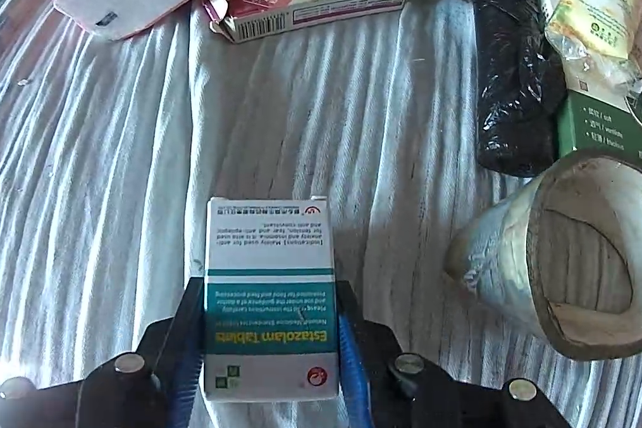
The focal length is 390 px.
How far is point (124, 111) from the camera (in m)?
0.172
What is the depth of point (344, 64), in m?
0.174
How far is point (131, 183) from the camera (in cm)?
15.5
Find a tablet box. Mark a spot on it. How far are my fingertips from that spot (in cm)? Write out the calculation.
Where the fingertips would meet: at (264, 292), depth ≈ 13.1 cm
Tablet box: at (270, 301), depth ≈ 9.8 cm
Forward = object depth − fingertip depth = 9.8 − 13.1 = -3.3 cm
Right of the fingertips ≈ 0.2 cm
Down from the fingertips ≈ -0.6 cm
Distance = √(forward² + right² + down²) = √((-3.3)² + 0.2² + (-0.6)²) = 3.4 cm
